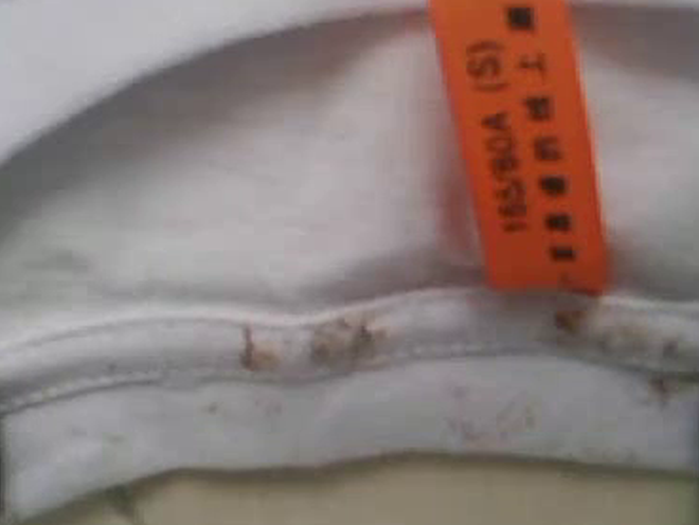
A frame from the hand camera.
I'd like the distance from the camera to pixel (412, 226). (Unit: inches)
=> 4.2in
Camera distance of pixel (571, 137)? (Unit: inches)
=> 3.8in
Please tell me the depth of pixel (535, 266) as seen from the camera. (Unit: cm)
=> 10.6cm
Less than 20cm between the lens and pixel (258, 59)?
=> yep
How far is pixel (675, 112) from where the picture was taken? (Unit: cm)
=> 10.0cm
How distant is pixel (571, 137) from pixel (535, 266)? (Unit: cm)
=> 1.7cm
